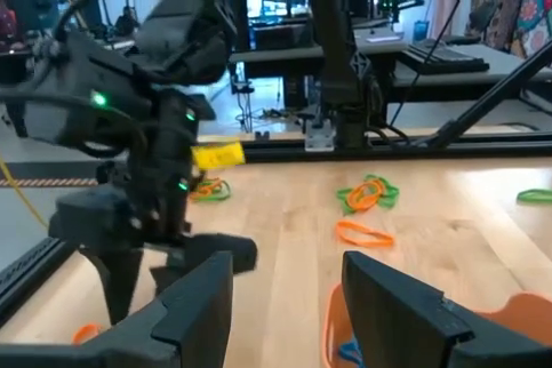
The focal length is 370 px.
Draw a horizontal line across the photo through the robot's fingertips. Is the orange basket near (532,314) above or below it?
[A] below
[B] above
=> [A] below
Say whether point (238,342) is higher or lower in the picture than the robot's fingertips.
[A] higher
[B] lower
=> [B] lower
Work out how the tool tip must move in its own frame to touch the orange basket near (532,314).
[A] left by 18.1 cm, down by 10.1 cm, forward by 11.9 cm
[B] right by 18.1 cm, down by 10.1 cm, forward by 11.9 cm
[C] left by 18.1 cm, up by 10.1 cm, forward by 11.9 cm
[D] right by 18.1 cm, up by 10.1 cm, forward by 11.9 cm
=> [B] right by 18.1 cm, down by 10.1 cm, forward by 11.9 cm
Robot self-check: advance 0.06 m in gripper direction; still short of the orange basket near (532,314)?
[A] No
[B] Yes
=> [B] Yes
